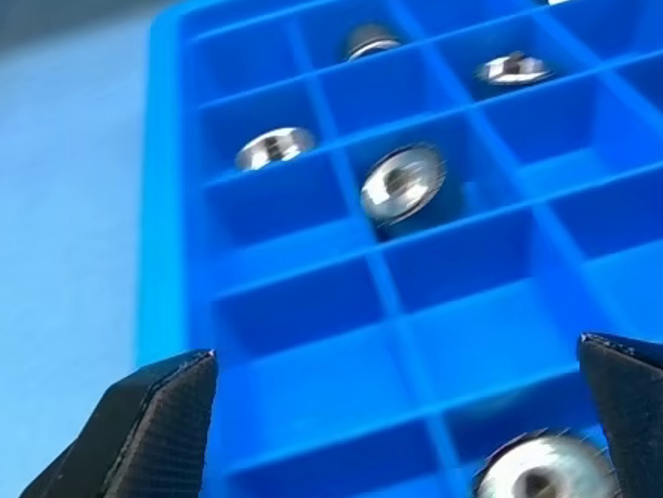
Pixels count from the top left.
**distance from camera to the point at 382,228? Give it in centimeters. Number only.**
20

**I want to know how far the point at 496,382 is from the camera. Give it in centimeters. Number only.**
17

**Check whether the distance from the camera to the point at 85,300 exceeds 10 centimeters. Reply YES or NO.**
YES

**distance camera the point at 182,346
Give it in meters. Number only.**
0.14

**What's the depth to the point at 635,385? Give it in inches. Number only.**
3

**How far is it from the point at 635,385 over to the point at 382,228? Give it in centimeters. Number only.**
12

